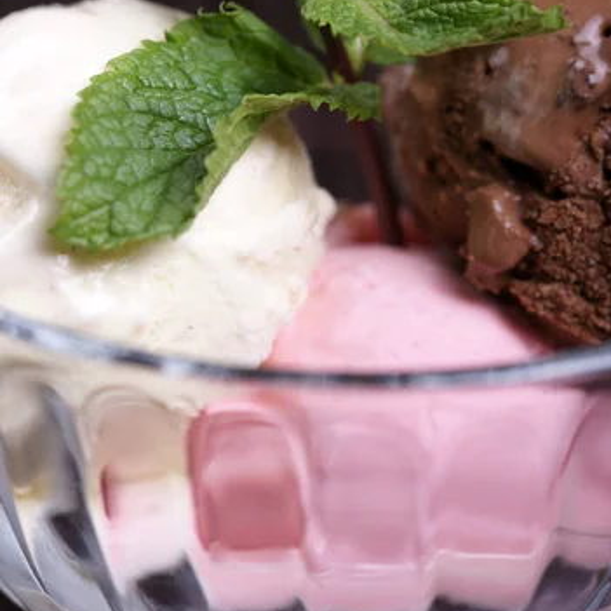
1. From the camera, how far is the mint leaf at pixel (178, 126)?
0.212 m.
2. Looking at this photo, what's the depth of the mint stem?
0.248 m.
3. Hey, which is nearer the camera, the surface at (533, 49) or the scoop of ice cream at pixel (390, 458)?
The scoop of ice cream at pixel (390, 458).
